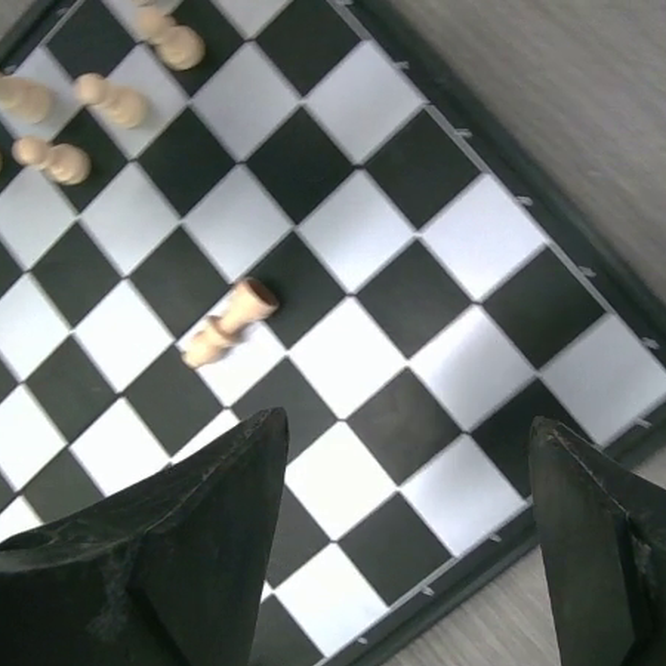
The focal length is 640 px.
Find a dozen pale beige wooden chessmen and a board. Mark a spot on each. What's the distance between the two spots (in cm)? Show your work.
Dozen pale beige wooden chessmen: pixel (253, 302), depth ≈ 24.9 cm
Board: pixel (318, 173), depth ≈ 25.7 cm
Offset across the image ≈ 5.8 cm
Depth offset = 25.7 - 24.9 = 0.8 cm
Distance = sqrt(offset across the image^2 + depth offset^2) = sqrt(5.8^2 + 0.8^2) = 5.9 cm
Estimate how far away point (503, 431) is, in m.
0.25
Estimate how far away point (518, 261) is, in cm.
24.3
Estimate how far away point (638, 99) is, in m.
0.25
